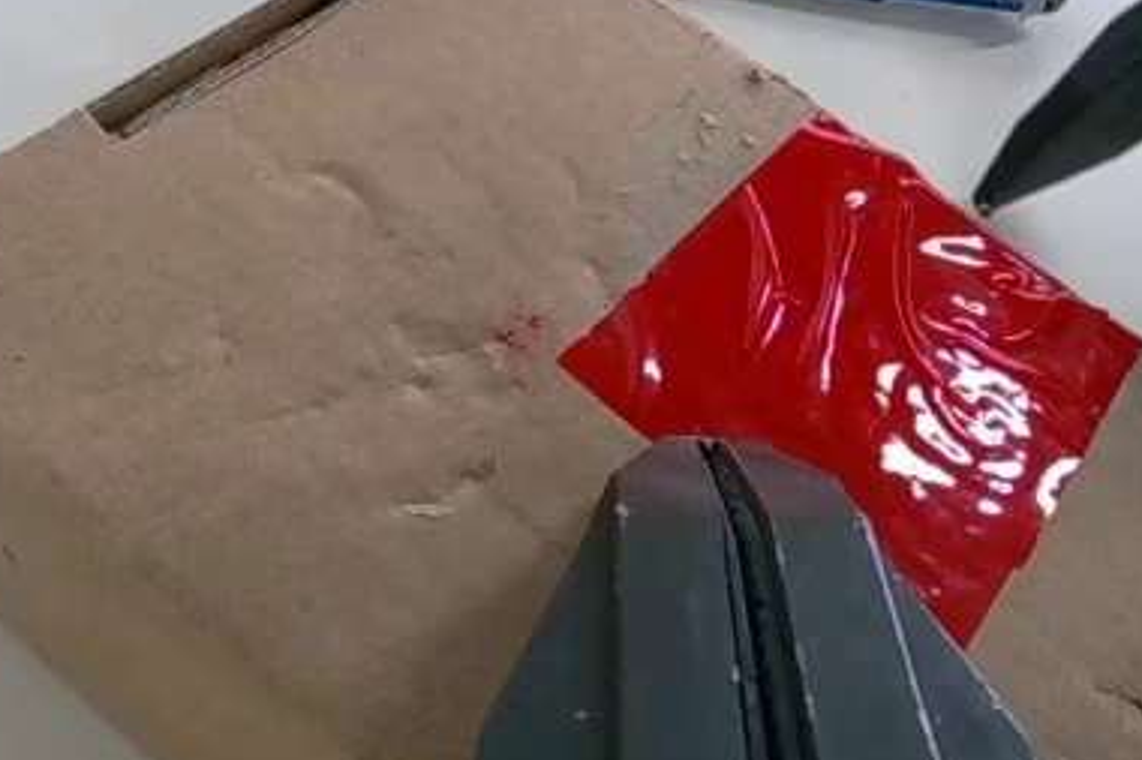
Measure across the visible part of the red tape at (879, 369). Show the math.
Real size ≈ 4.5 cm
Edge pixels: (687, 237), (1055, 491)
Size in the image = √((1055 - 687)² + (491 - 237)²) = 447 px
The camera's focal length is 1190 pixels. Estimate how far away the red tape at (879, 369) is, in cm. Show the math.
Depth = focal length · real size / size in the image = 1190 · 4.5 / 447 = 12.0 cm
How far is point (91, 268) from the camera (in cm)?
10.2
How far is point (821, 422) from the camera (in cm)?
11.3
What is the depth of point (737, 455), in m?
0.094
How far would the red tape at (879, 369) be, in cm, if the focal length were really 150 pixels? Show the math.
Depth = focal length · real size / size in the image = 150 · 4.5 / 447 = 1.5 cm
